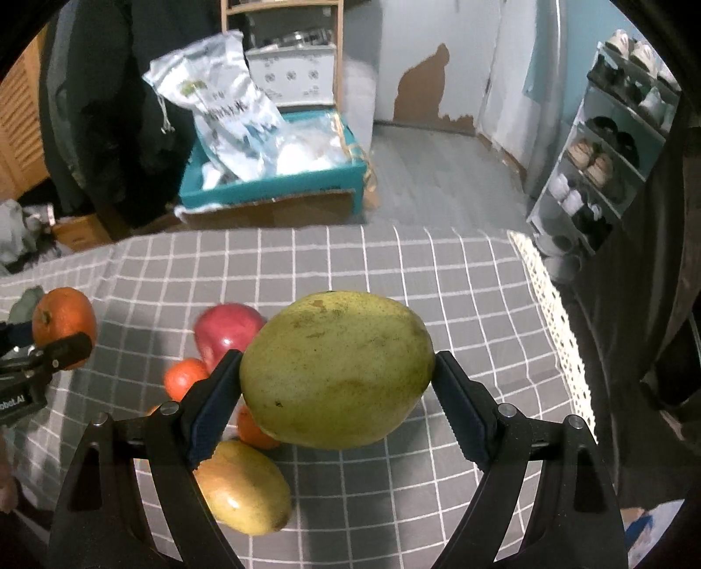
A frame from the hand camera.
Can you tell how much farther the camera is from pixel (211, 345) than from pixel (212, 380)?
a: 67cm
b: 20cm
c: 11cm
d: 36cm
c
How far off is pixel (391, 315) from whoever took this picture?
a: 5cm
b: 10cm
c: 19cm
b
What depth would a depth sensor at the camera report for pixel (550, 230)?
a: 24cm
b: 46cm
c: 13cm
d: 88cm
d
I'd like to know the distance between pixel (212, 380) and pixel (211, 345).
a: 12cm
b: 4cm
c: 7cm
d: 2cm
a
Work out whether pixel (180, 243) or pixel (383, 402) is the more distant one.
a: pixel (180, 243)
b: pixel (383, 402)
a
If I'm looking through this camera, how far away is pixel (260, 236)?
a: 48cm
b: 30cm
c: 76cm
b
Please estimate how far pixel (550, 230) lies from pixel (180, 243).
a: 126cm
b: 88cm
a
